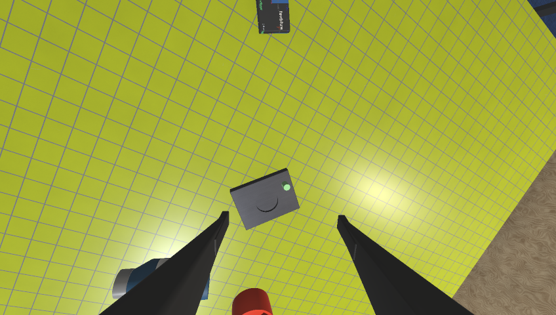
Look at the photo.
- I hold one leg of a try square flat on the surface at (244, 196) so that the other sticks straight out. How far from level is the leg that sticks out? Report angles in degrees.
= 90
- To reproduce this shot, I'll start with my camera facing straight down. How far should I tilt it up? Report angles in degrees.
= 20
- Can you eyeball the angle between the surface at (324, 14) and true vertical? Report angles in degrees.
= 90
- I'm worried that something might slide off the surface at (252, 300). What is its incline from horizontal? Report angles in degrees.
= 88
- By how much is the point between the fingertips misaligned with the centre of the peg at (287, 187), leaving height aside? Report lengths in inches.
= 1
